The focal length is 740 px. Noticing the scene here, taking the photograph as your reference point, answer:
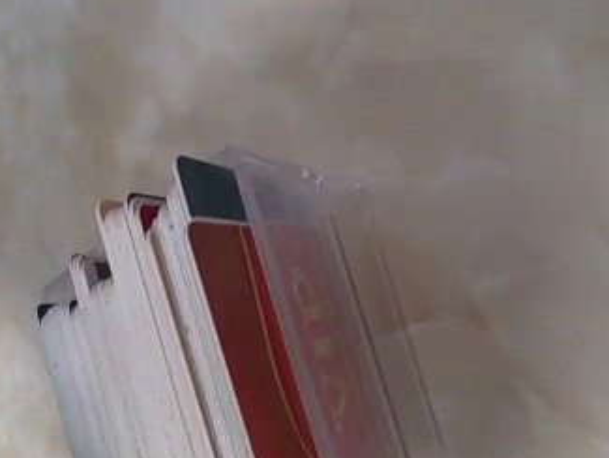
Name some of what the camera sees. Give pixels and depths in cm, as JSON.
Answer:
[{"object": "whitish cards", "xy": [118, 368], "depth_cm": 14.5}, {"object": "red card", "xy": [268, 425], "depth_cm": 12.2}]

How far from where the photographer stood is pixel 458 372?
0.171m

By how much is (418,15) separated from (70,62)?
139 millimetres

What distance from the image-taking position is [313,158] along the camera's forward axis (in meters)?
0.194

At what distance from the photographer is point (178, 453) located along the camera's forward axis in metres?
0.132

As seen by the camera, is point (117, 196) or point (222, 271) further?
point (117, 196)

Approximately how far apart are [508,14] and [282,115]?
0.219 ft

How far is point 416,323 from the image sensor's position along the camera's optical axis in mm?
178

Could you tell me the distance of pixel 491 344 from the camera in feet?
0.543

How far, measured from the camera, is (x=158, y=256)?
4.98 inches

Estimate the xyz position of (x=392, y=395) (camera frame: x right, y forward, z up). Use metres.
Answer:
(0.022, 0.184, -0.042)

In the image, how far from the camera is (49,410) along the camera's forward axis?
28.7 cm

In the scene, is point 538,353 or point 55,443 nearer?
point 538,353

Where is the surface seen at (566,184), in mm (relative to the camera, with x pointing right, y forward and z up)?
(54, 153, 9)

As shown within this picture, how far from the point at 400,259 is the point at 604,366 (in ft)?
0.174

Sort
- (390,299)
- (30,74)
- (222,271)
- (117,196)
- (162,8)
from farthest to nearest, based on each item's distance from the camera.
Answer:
(30,74) → (117,196) → (162,8) → (390,299) → (222,271)

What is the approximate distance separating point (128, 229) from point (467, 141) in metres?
0.079

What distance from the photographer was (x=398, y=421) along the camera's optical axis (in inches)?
7.20
